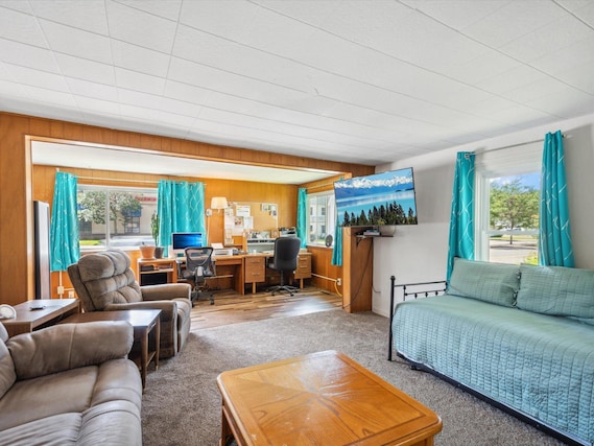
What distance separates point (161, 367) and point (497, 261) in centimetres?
356

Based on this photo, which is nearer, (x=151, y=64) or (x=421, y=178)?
(x=151, y=64)

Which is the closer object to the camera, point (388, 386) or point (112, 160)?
point (388, 386)

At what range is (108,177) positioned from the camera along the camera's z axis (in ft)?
16.5

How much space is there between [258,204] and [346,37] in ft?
16.7

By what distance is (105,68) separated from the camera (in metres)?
1.71

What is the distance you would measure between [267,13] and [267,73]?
0.52 meters

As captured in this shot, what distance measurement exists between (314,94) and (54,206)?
480 centimetres

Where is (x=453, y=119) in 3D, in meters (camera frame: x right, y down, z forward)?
(1.35, -0.90, 2.64)

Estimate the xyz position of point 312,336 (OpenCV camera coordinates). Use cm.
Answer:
(17, 131, 342)

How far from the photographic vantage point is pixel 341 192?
4.16m

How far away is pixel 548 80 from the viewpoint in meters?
1.95

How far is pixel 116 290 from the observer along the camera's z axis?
2761 mm

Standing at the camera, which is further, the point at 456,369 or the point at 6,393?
the point at 456,369

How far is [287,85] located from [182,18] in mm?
796

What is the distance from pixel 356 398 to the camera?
4.89 ft

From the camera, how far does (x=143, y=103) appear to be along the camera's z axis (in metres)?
2.23

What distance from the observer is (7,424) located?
1153 mm

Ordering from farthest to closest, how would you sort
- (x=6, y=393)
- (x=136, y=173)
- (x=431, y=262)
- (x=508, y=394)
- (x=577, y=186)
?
(x=136, y=173) → (x=431, y=262) → (x=577, y=186) → (x=508, y=394) → (x=6, y=393)

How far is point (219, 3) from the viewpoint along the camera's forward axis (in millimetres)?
1228

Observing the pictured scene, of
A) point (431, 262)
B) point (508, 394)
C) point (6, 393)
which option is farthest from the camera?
point (431, 262)

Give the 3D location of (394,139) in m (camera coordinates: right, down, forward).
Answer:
(1.04, -0.90, 3.24)

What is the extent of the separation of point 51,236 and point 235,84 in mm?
4552
